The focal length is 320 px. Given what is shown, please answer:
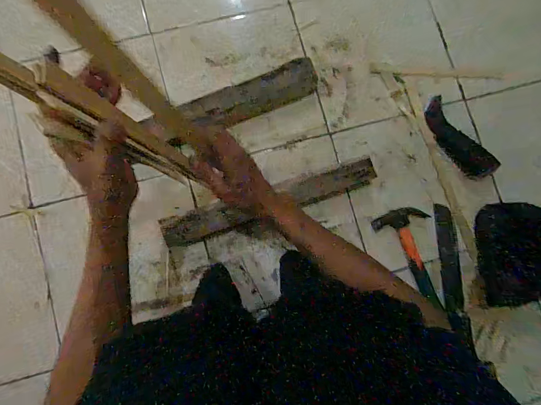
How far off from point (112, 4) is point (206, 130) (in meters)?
0.329

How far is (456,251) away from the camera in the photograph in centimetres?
63.1

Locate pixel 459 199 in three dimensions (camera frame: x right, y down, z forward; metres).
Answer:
(0.373, -0.006, 0.646)

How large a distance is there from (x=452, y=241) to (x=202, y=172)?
504mm

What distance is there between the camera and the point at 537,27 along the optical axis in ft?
1.830

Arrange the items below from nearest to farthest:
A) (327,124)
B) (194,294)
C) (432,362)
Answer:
(432,362) < (194,294) < (327,124)

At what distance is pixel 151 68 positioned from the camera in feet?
2.094

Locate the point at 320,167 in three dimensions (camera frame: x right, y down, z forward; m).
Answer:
(0.099, -0.071, 0.647)

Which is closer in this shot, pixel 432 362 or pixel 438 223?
pixel 432 362

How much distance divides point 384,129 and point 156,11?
532 millimetres

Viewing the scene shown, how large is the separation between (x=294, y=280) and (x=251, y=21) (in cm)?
54.5

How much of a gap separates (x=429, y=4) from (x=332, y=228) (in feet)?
1.732

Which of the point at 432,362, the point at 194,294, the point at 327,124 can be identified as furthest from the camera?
the point at 327,124

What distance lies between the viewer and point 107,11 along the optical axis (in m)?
0.638

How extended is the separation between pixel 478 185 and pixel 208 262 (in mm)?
549

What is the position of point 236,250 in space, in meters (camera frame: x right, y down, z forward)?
(-0.068, 0.094, 0.626)

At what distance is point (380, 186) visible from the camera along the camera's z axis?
0.640 m

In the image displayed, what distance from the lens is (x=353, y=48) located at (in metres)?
0.676

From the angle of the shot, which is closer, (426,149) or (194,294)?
(194,294)

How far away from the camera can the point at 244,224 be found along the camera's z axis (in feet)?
2.066

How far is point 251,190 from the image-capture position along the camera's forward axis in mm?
632

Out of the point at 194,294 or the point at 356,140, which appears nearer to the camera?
the point at 194,294

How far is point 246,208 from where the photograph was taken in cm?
63.1
